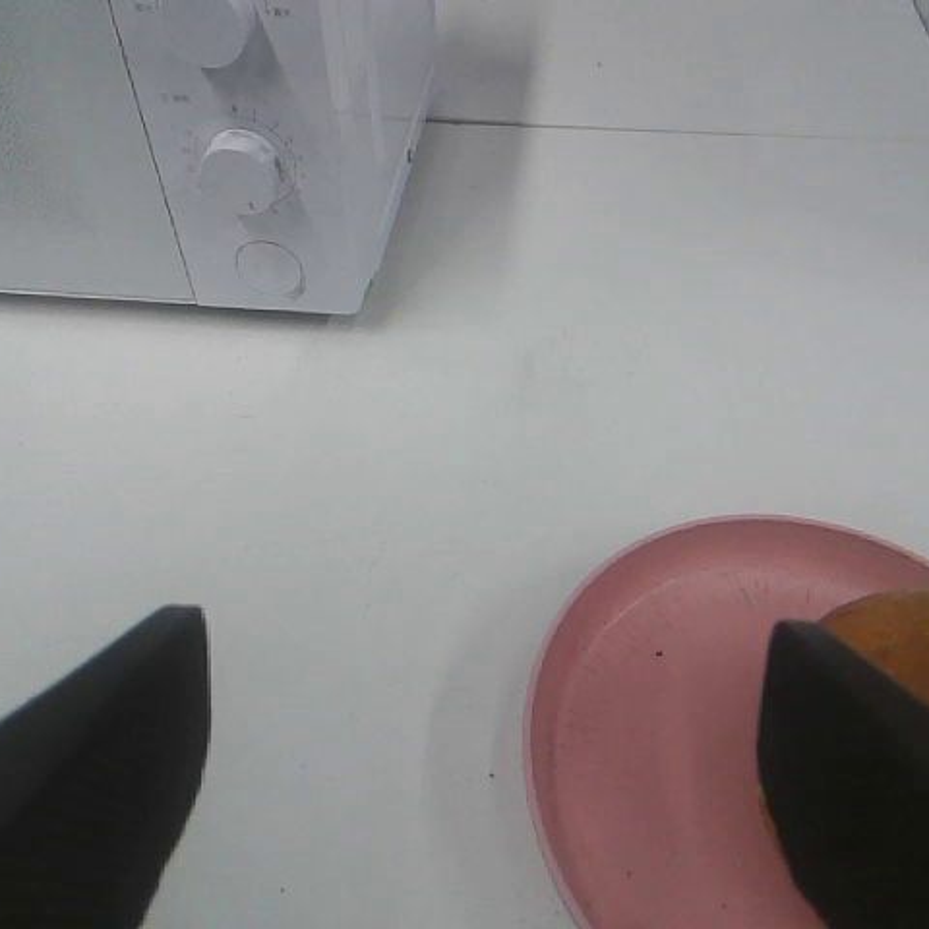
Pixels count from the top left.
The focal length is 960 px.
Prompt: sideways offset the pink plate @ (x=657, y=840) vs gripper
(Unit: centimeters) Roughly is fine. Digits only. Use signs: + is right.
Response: 6

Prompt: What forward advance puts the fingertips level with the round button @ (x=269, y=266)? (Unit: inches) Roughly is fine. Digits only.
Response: 16

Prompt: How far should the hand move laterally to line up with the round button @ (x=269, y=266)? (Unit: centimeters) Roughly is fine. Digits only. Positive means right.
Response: -11

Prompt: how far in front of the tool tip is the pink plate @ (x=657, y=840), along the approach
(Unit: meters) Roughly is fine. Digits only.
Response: 0.16

